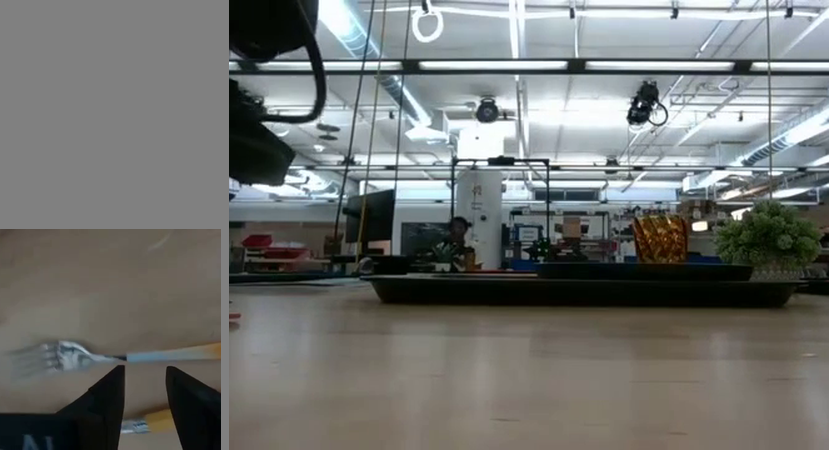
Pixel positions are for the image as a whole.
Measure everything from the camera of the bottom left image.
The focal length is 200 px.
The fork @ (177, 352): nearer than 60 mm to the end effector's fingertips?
yes
